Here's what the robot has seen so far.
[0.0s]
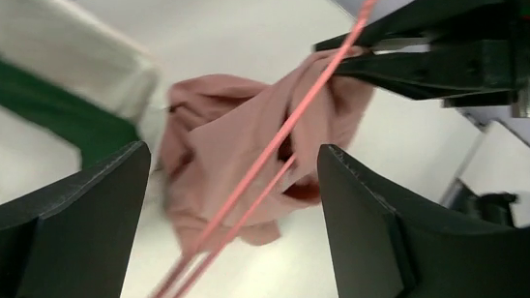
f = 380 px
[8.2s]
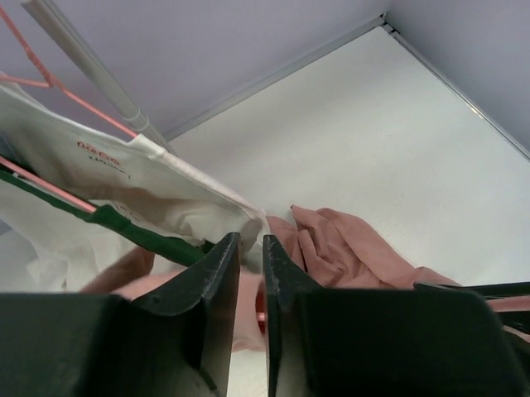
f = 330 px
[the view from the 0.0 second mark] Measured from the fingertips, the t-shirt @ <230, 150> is 21.8 cm away.
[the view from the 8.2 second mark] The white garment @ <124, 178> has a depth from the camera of 43.3 cm.
